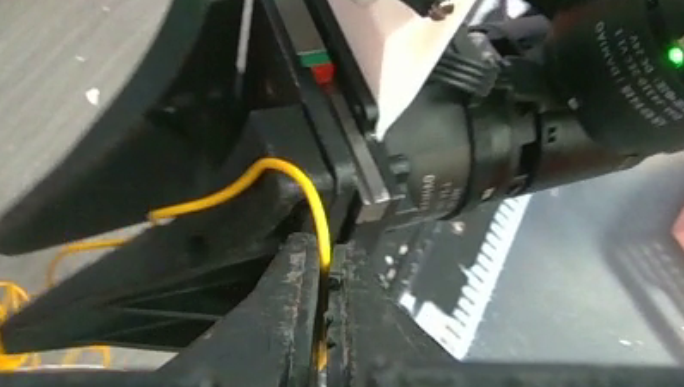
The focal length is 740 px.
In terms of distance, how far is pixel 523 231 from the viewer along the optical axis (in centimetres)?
64.8

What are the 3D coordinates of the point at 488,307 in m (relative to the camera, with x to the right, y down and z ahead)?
(0.118, 0.090, 0.603)

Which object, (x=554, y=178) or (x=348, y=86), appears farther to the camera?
(x=554, y=178)

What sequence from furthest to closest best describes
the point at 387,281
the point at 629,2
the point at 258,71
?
the point at 387,281
the point at 258,71
the point at 629,2

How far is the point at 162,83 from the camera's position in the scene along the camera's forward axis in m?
0.195

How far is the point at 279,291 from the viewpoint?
10.8 centimetres

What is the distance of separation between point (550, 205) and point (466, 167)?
0.490m

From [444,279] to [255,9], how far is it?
0.428 metres

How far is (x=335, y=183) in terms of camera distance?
0.538 ft

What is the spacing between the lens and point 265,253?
0.178 metres

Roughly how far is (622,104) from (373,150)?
6.4 cm

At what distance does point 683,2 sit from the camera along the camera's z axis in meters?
0.152

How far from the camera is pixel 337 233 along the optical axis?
177mm

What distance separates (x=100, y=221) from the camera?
235 millimetres

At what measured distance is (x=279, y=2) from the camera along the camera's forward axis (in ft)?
0.593

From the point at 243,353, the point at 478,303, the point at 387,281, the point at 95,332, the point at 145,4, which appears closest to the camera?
the point at 243,353

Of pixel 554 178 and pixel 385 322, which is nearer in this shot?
pixel 385 322

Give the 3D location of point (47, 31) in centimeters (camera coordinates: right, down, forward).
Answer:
(-19.5, -10.7, 48.1)

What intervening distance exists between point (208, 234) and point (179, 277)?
1.6 cm

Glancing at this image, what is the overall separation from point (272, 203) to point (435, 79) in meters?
0.065

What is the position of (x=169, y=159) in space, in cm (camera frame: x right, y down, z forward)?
(-5.1, -1.0, 22.0)

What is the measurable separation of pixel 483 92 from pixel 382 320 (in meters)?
0.125
